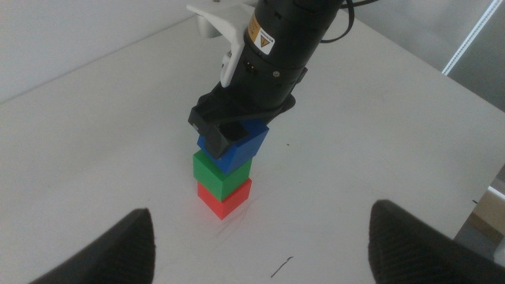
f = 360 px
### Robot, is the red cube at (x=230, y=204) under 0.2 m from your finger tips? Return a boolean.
False

